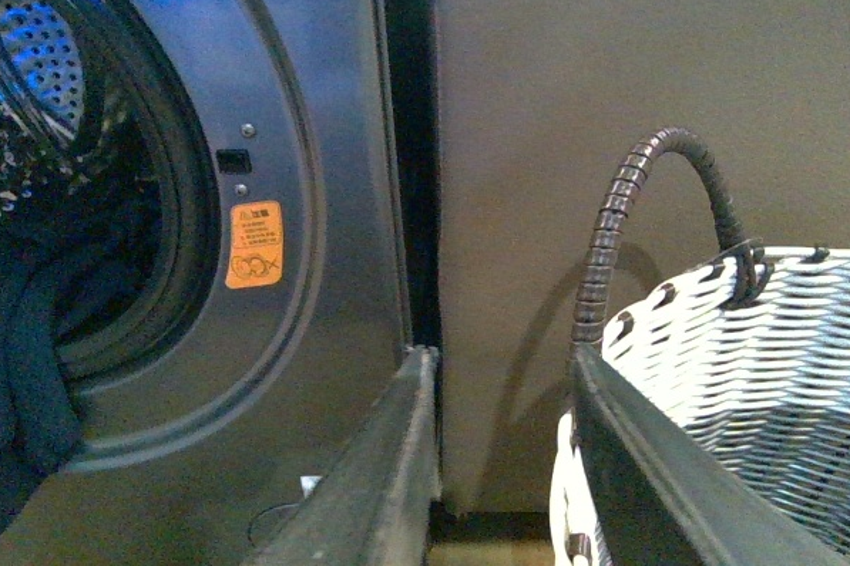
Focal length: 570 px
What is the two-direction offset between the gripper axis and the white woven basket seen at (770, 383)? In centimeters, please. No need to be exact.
The in-plane displacement from the gripper axis to the white woven basket seen at (770, 383) amounts to 20 cm right and 19 cm down.
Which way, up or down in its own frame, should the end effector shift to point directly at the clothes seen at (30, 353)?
In the tool frame, the vertical direction toward the clothes seen at (30, 353) is down.
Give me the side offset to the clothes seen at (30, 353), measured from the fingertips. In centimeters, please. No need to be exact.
Around 30 cm left.
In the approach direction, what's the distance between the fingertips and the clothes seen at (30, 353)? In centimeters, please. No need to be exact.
Close to 23 cm.
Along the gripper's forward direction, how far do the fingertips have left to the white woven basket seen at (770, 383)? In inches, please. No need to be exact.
7 in more.
